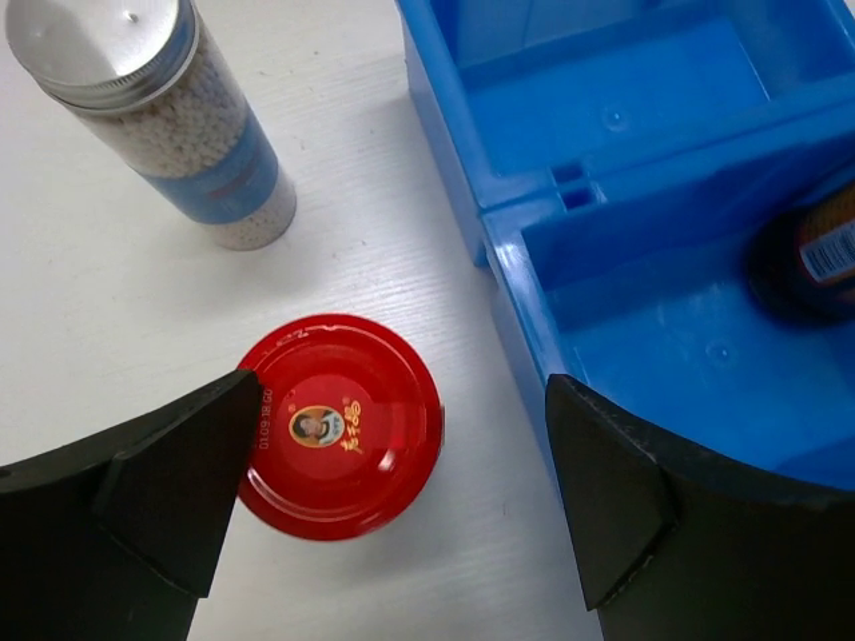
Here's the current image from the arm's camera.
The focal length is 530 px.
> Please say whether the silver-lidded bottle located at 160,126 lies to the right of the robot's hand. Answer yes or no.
No.
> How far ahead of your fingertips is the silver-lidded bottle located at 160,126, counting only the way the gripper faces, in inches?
3.6 in.
